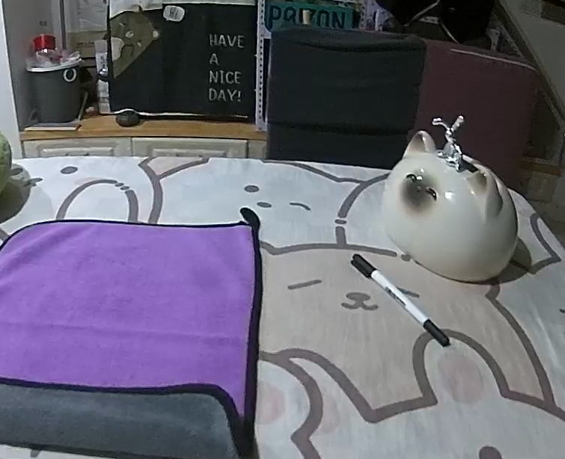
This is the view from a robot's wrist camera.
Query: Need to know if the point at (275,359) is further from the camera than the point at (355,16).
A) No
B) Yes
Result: A
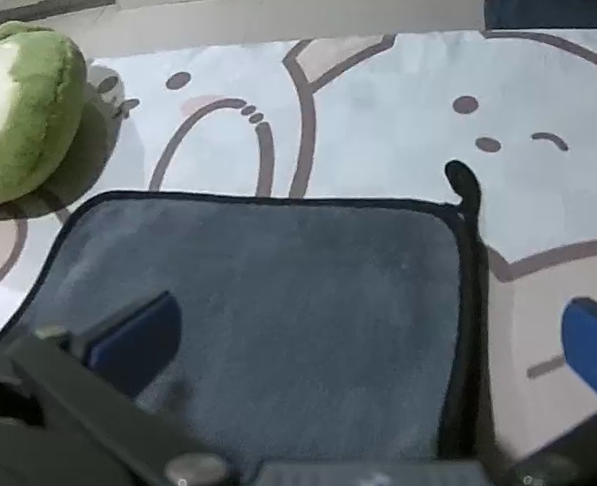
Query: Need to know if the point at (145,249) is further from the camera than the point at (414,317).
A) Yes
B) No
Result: A
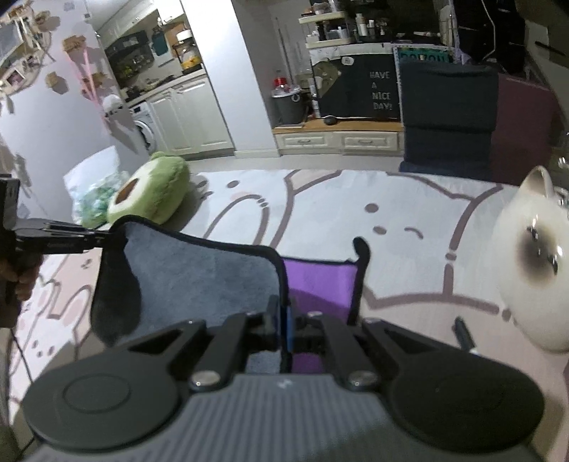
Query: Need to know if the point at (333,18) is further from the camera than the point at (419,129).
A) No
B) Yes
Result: B
